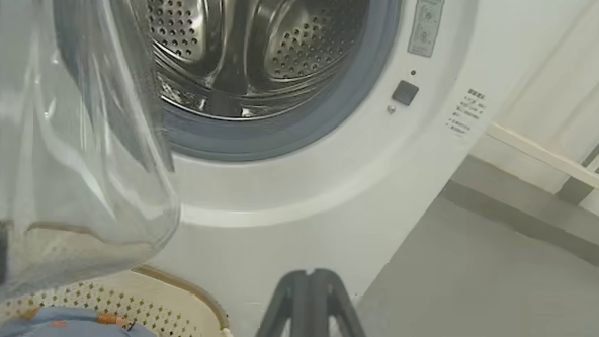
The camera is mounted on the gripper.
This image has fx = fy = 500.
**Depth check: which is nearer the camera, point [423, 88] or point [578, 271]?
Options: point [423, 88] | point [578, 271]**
point [423, 88]

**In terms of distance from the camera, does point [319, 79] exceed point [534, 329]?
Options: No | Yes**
No

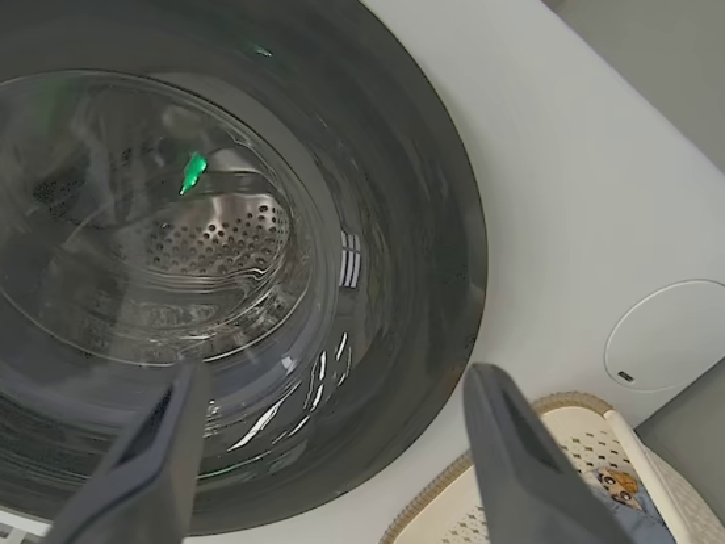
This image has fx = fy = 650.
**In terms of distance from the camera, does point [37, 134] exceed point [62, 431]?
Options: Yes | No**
No

